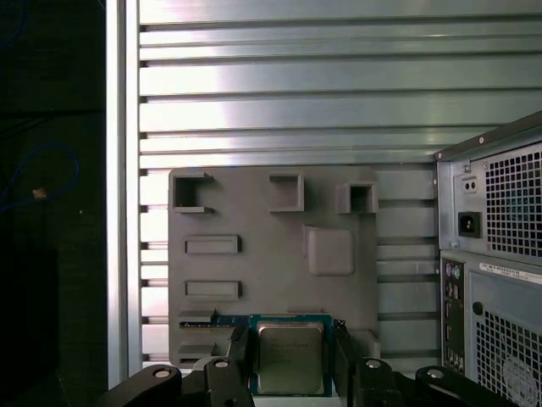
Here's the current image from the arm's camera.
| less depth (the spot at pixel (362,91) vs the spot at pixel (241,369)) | spot at pixel (241,369) |
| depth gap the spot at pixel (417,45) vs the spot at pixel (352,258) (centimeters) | 14.9 |
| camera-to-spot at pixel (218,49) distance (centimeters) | 36.6 |
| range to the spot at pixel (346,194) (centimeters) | 31.2 |
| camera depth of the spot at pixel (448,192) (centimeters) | 34.5 |
